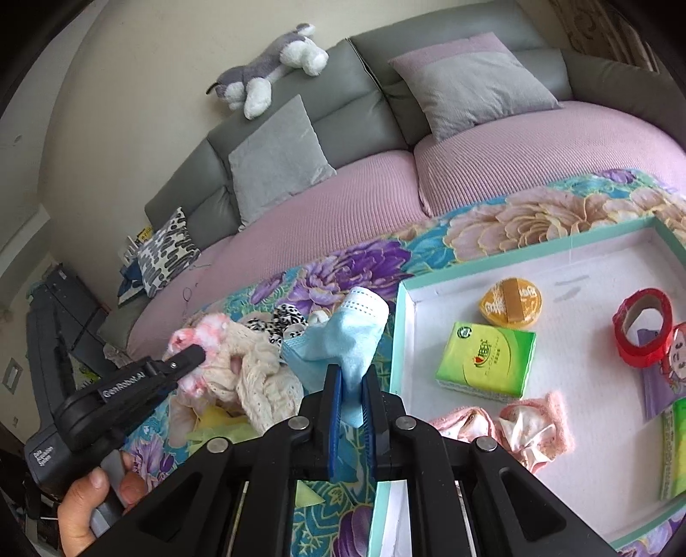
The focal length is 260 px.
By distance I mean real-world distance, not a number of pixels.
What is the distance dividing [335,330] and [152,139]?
1938 mm

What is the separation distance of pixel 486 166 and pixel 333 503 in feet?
1.705

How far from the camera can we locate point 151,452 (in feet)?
0.999

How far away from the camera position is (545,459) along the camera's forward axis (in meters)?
0.093

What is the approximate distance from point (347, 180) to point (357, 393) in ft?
2.137

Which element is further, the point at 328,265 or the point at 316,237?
the point at 316,237

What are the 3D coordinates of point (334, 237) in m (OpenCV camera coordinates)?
(-0.024, -0.118, 0.463)

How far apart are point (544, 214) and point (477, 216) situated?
0.091 meters

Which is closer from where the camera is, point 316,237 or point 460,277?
point 460,277

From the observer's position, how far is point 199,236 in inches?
45.36

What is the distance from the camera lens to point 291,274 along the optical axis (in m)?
0.445

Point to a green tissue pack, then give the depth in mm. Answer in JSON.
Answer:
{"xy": [487, 360], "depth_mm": 153}

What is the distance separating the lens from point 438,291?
0.236 m

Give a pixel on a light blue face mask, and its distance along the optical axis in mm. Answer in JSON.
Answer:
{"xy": [343, 343], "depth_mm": 116}

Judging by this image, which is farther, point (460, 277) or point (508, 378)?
point (460, 277)

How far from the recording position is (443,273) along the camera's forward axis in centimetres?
22.4

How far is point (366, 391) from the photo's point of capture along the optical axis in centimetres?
9.6

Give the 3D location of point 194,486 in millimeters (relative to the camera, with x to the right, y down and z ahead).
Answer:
(-40, 49, 48)

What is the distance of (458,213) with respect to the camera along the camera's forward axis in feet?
1.051

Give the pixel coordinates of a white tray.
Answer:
(600, 266)
